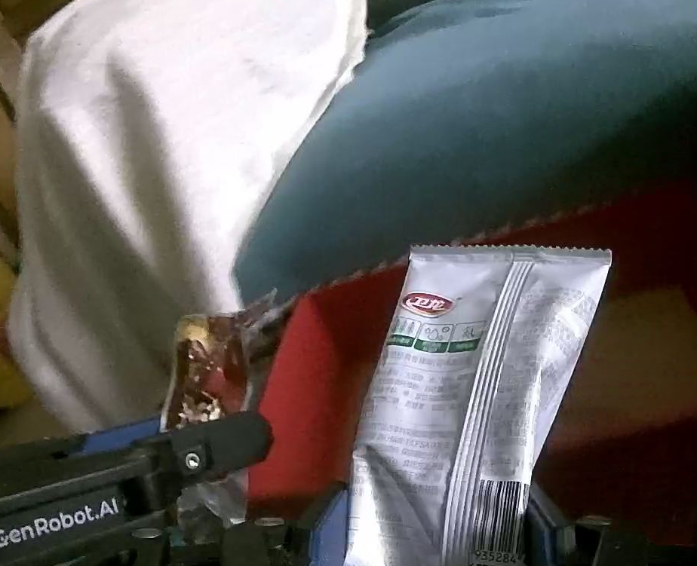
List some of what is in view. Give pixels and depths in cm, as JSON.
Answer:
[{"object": "red box", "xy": [688, 415], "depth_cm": 18.1}, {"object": "white snack packet", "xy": [477, 415], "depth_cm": 12.5}]

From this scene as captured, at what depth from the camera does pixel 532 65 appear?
13.60 inches

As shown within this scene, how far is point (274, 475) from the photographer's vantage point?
0.932 ft

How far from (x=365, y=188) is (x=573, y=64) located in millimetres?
162

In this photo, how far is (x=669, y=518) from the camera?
21.3 centimetres

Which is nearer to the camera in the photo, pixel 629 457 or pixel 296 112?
pixel 629 457

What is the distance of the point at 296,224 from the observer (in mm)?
392

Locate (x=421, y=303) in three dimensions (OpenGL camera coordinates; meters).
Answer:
(0.020, -0.005, -0.152)

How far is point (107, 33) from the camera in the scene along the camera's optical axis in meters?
0.352

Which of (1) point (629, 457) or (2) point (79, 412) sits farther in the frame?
(2) point (79, 412)

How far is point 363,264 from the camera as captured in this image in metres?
0.388

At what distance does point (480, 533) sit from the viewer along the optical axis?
0.110 meters

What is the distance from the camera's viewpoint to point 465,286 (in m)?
0.151

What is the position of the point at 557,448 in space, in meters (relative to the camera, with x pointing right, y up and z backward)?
(0.081, -0.063, -0.200)

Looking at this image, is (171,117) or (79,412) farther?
(79,412)

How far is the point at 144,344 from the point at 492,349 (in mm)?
445

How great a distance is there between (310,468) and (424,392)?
0.668ft

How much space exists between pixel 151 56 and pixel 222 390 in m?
0.258
